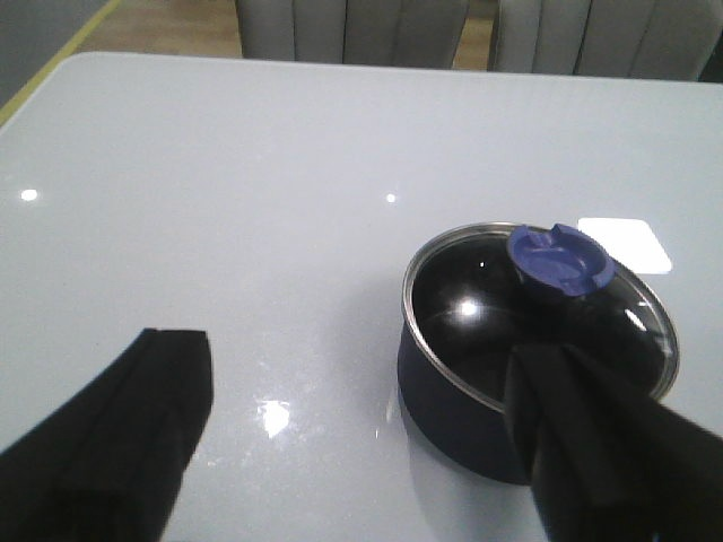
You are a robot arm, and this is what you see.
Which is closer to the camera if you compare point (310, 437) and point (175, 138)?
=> Point (310, 437) sits closer.
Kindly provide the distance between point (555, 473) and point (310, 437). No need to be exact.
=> It's about 32 cm.
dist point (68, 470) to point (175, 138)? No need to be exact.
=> My estimate is 62 cm.
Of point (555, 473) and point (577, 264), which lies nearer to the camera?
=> Looks like point (555, 473).
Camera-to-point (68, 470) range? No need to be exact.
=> Looks like 7 cm.
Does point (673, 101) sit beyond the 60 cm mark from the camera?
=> Yep
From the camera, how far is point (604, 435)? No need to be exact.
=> Approximately 8 cm.
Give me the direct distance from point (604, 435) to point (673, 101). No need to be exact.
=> Roughly 86 cm in a straight line.
